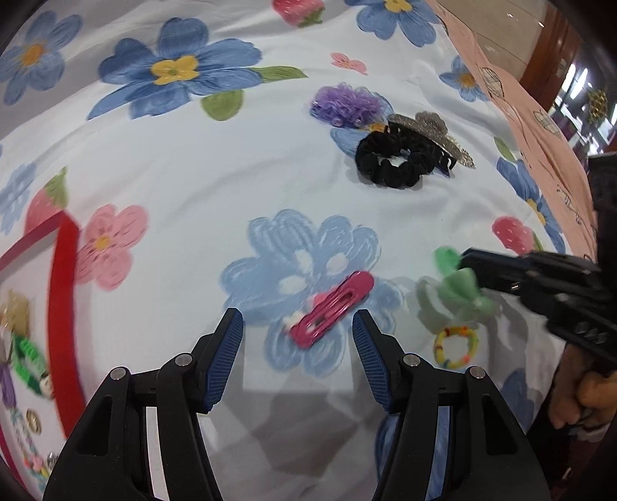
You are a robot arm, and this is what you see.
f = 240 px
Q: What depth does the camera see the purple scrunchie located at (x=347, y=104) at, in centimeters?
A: 22.0
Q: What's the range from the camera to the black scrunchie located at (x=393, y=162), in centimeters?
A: 18.7
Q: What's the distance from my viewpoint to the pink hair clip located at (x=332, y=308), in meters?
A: 0.131
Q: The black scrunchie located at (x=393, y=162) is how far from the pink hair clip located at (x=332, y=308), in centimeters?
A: 14.1
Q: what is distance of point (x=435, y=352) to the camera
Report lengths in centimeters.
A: 12.6
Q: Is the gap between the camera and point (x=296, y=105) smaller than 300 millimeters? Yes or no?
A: Yes
